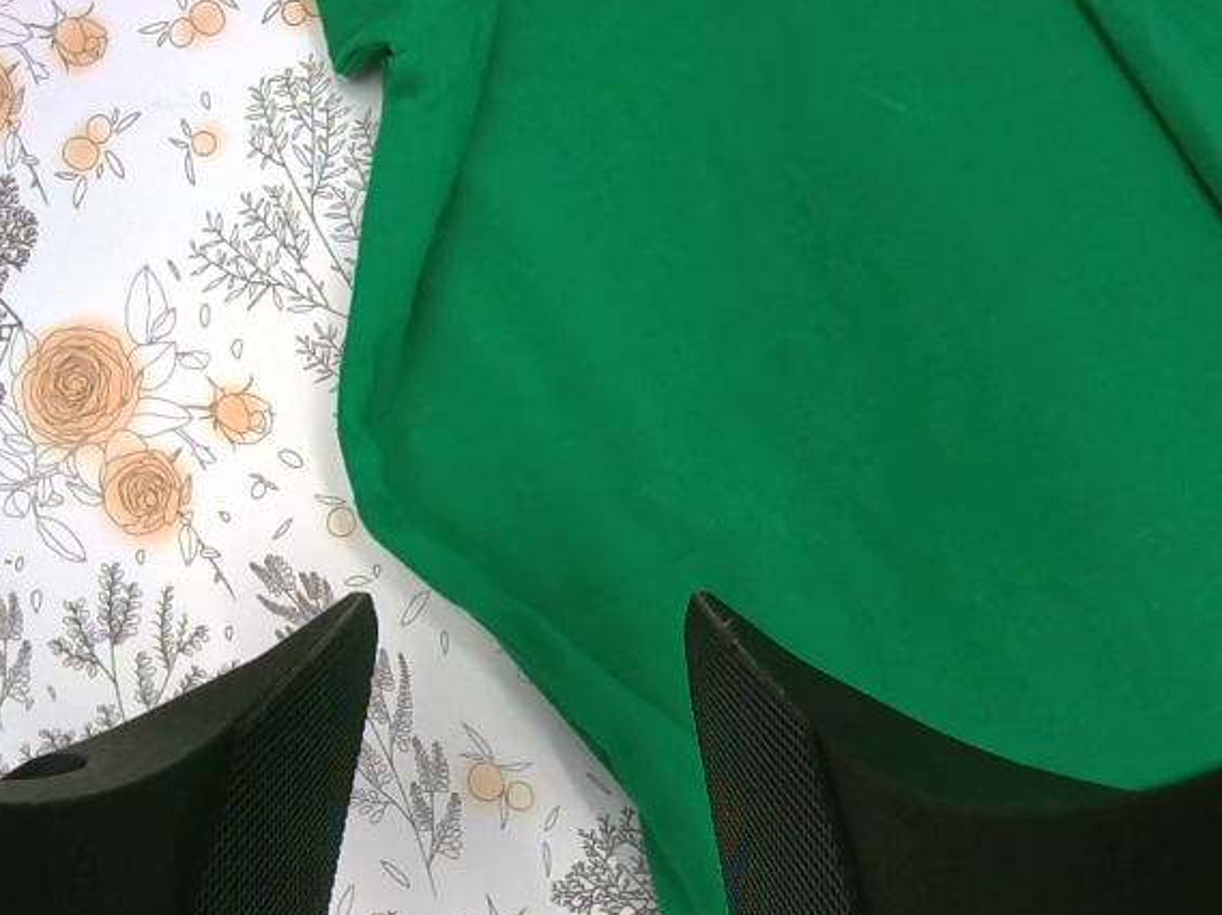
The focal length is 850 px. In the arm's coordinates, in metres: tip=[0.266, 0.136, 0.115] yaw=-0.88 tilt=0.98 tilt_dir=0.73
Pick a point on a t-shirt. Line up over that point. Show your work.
T-shirt: at (799, 301)
Spot straight below the gripper: (553, 607)
Gap right in the picture ≈ 0.074 m
Gap up in the picture ≈ 0.091 m
Picture right, in the arm's axes = (cos(yaw), sin(yaw)) = (cos(-0.88), sin(-0.88)) = (0.637, -0.771)
Picture up, in the arm's axes = (-sin(yaw), cos(yaw)) = (0.771, 0.637)
Move = gap right * picture right + gap up * picture up = 0.074 * (0.637, -0.771) + 0.091 * (0.771, 0.637) = (0.117, 0.001) m
Goal = tip + move = (0.266, 0.136) + (0.117, 0.001) = (0.383, 0.137) m
Length of the move = sqrt(0.117^2 + 0.001^2) = 0.117 m
Lined up before moving (within 0.02 m)? 0.117 >= 0.02, so no
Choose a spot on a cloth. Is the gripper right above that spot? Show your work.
Cloth: at (140, 218)
Spot straight below the gripper: (553, 607)
Gap right in the picture ≈ -0.133 m
Gap up in the picture ≈ 0.124 m
Picture right, in the arm's axes = (cos(yaw), sin(yaw)) = (cos(-0.88), sin(-0.88)) = (0.637, -0.771)
Picture up, in the arm's axes = (-sin(yaw), cos(yaw)) = (0.771, 0.637)
Move = gap right * picture right + gap up * picture up = -0.133 * (0.637, -0.771) + 0.124 * (0.771, 0.637) = (0.011, 0.182) m
Goal = tip + move = (0.266, 0.136) + (0.011, 0.182) = (0.277, 0.318) m
Length of the move = sqrt(0.011^2 + 0.182^2) = 0.182 m
Lined up (within 0.02 m)? 0.182 >= 0.02, so no
